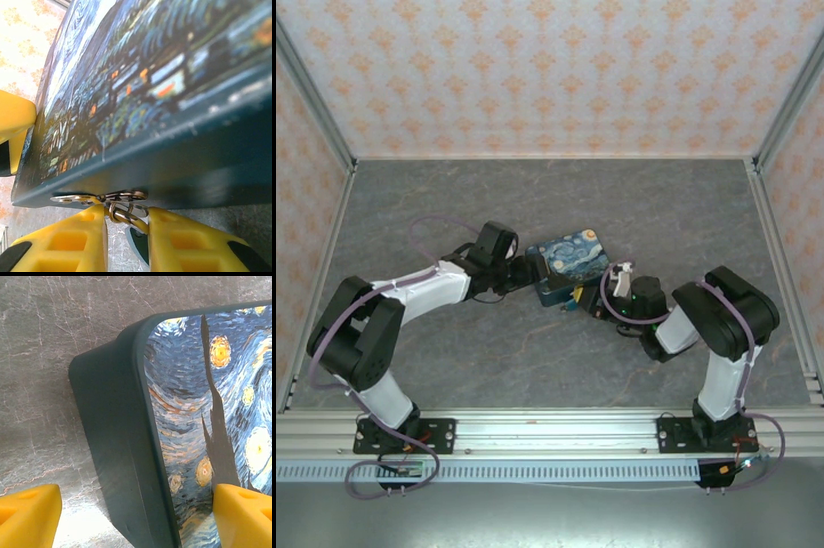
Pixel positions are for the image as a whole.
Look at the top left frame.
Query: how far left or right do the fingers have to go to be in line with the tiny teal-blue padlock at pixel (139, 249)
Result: right by 0.5 centimetres
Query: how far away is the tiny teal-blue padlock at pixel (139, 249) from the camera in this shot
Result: about 12.4 centimetres
